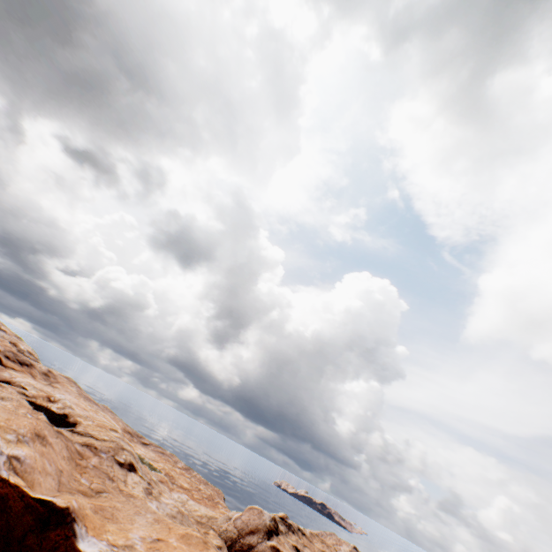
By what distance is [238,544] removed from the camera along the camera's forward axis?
34.5m

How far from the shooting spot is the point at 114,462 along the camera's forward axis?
97.9 feet

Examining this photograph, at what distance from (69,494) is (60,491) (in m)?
0.67

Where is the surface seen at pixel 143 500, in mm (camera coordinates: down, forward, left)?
(22042, 27758, 13021)

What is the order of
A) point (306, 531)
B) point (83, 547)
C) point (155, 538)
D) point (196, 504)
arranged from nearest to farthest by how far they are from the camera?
point (83, 547) → point (155, 538) → point (196, 504) → point (306, 531)

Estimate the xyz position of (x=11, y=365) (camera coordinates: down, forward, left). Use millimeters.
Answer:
(12756, 40475, 37716)

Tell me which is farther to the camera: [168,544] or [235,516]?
[235,516]

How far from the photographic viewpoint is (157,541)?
71.1 feet

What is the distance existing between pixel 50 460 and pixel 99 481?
5.78 metres

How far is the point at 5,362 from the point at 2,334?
16606mm

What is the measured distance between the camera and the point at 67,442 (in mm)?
26628

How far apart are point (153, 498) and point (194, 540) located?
7.67 meters

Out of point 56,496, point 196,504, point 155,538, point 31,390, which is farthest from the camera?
point 196,504

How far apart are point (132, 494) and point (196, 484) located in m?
26.0

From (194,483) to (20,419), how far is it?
36.4 m

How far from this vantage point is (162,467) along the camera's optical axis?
1866 inches

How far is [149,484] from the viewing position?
1252 inches

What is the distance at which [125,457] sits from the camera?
104 feet

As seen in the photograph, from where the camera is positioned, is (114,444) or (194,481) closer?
(114,444)

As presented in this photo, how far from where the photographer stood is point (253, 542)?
34225 mm

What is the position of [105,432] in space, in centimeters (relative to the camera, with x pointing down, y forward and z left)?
(1879, 3398, 2049)

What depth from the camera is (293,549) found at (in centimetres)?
3595

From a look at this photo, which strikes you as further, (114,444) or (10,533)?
(114,444)
